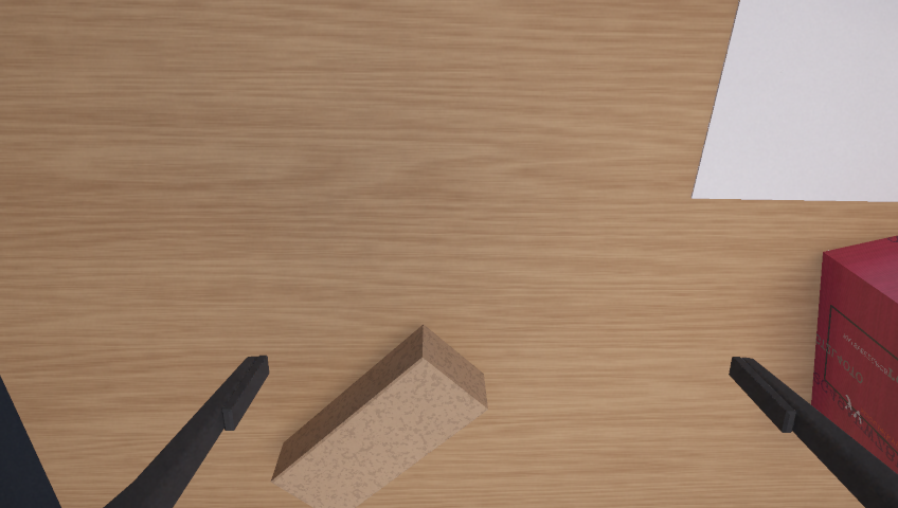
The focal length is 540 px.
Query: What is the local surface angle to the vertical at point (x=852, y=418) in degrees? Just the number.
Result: 0
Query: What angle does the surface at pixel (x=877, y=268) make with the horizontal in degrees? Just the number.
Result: 90
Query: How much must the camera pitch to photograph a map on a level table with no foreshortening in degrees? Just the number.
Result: 27
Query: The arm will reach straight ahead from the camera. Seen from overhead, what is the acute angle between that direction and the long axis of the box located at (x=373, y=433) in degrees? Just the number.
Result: 48
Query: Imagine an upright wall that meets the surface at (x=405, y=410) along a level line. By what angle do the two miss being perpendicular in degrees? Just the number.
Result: 0
